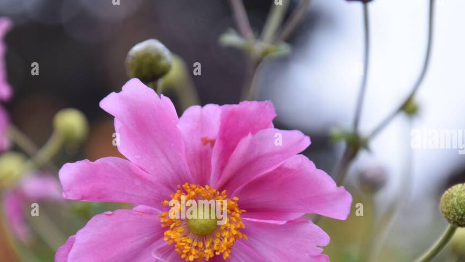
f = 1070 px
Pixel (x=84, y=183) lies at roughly 9.2 inches from the camera.
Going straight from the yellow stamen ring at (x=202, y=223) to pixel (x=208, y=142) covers 0.8 inches.
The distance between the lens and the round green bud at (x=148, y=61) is 9.6 inches.
